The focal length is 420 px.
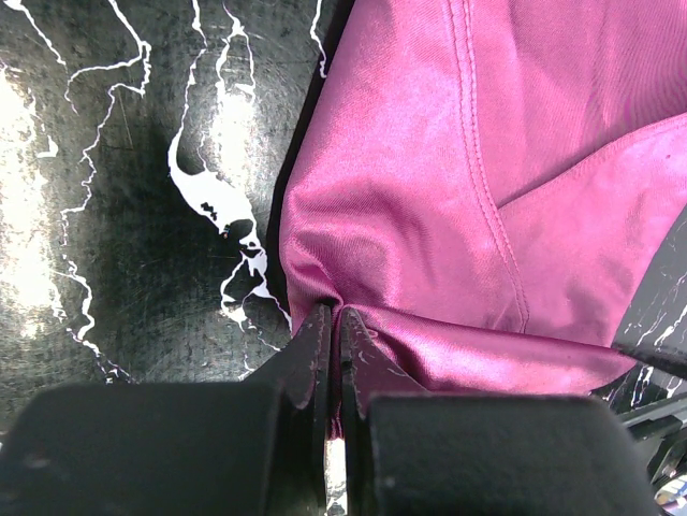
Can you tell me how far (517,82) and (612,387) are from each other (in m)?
0.271

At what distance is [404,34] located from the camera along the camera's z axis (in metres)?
0.135

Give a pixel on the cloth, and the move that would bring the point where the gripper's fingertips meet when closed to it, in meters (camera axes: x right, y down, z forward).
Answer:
(452,194), offset (0.046, -0.047, 0.021)

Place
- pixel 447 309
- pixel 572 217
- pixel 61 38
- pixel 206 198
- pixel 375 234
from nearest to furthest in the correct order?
pixel 61 38 < pixel 206 198 < pixel 375 234 < pixel 447 309 < pixel 572 217

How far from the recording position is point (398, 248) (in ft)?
0.531

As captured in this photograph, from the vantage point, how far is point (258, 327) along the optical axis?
0.157 meters

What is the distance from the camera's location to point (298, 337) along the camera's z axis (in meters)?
0.109

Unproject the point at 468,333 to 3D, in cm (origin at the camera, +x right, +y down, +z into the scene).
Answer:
(5.5, 3.2, 18.6)

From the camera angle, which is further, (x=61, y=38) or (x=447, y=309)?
(x=447, y=309)

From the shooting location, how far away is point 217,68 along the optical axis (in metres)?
0.118

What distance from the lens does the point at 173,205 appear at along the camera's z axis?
0.127 meters

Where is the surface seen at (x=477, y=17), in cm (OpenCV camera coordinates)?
(4.6, -8.6, 14.6)

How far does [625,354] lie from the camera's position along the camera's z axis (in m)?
0.304

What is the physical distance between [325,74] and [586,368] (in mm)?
198

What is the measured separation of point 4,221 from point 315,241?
0.088 meters

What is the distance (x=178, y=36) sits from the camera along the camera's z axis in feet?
0.365

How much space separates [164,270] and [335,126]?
0.072 meters

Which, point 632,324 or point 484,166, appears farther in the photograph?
point 632,324
